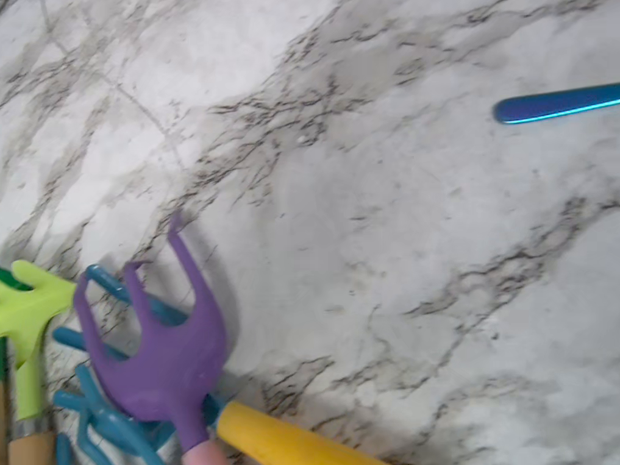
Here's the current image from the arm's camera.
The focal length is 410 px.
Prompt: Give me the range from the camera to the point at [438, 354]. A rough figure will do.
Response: approximately 7in

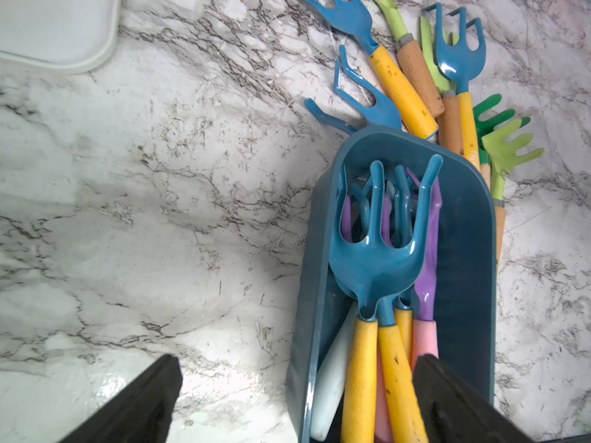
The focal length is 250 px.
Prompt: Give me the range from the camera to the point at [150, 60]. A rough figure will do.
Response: approximately 8in

